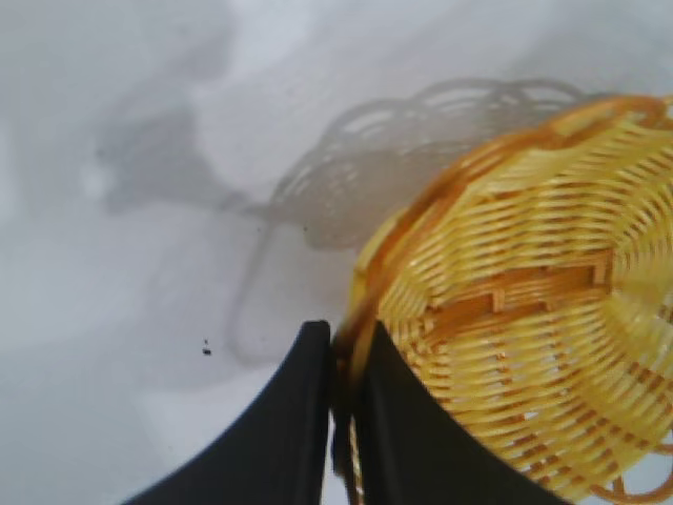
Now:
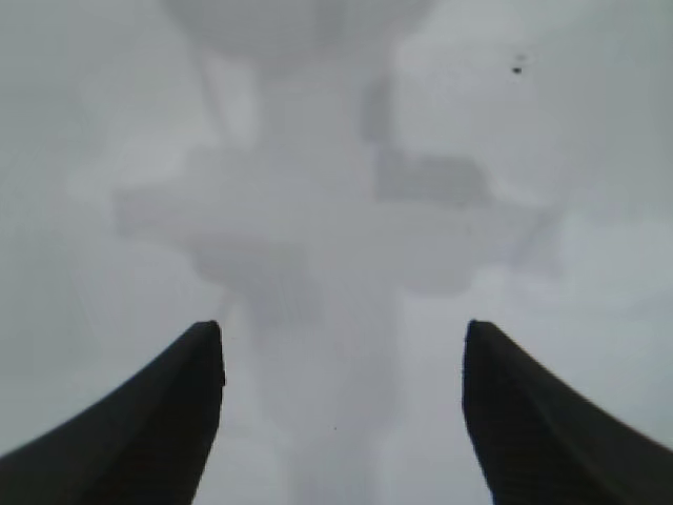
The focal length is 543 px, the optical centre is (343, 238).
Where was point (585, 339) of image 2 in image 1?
out of view
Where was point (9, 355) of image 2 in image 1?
out of view
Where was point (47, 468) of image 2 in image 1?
on the gripper
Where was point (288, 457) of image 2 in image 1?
out of view
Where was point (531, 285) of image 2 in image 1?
out of view
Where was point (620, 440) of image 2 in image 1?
on the gripper
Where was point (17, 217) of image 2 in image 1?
out of view
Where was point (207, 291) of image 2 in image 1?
out of view
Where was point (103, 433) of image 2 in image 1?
on the gripper
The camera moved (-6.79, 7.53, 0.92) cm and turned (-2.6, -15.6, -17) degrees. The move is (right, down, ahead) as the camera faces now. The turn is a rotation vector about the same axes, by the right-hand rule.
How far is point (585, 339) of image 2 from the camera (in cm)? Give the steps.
In image 1: out of view, so can't triangulate
Depth ≈ 21.2 cm
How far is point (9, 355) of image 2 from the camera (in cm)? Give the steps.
In image 1: out of view, so can't triangulate
Depth ≈ 23.8 cm
